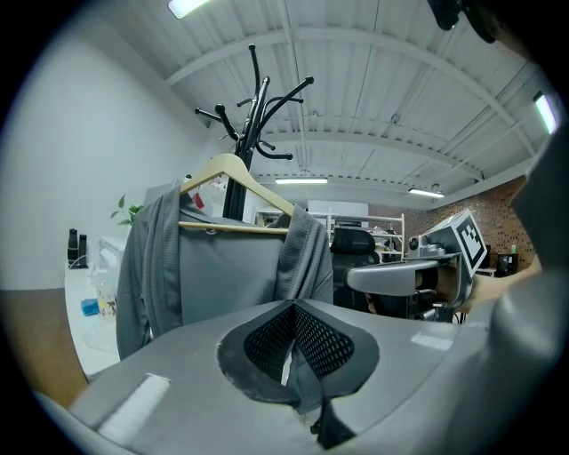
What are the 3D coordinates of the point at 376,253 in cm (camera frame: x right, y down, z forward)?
(66.0, 18.1, 87.9)

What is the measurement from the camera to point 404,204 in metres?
3.248

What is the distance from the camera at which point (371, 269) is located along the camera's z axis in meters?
0.127

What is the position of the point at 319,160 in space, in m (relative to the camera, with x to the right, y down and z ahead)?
(0.698, -1.487, 2.660)

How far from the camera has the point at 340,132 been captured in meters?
1.789

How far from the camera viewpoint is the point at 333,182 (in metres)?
3.291

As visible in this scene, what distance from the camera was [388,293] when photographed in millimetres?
112

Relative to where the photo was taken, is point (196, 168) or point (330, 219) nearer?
point (196, 168)

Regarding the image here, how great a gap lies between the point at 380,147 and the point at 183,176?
288.5 cm

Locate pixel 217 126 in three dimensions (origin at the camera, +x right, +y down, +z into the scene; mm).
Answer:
(-1036, -1530, 1573)

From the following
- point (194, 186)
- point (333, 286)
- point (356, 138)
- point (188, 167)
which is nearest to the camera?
point (194, 186)

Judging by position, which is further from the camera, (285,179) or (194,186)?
(285,179)

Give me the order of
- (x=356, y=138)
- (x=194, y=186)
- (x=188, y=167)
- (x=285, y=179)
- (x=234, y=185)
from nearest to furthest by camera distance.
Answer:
(x=194, y=186)
(x=234, y=185)
(x=188, y=167)
(x=356, y=138)
(x=285, y=179)

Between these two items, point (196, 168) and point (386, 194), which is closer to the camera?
point (196, 168)

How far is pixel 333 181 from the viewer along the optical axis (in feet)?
10.793

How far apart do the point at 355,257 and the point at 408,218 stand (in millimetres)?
5143

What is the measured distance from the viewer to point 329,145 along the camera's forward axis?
2150mm

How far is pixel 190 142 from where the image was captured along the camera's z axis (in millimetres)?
1340

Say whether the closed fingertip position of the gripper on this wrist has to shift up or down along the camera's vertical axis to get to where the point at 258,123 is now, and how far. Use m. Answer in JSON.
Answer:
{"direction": "up", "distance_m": 0.349}

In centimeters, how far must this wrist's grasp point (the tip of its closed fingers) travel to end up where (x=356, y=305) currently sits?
89.2

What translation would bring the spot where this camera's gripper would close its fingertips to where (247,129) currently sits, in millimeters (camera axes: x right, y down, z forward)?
(-114, -322, 193)

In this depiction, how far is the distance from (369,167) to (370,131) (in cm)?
112.4

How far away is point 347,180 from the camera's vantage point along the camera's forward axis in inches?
126.57

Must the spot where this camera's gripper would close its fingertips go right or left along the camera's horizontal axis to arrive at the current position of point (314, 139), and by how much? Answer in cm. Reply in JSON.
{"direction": "right", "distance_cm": 41.9}

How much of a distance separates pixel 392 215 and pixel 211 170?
15.949 ft

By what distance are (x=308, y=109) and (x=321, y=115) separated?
19.8cm

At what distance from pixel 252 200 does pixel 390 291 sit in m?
3.454
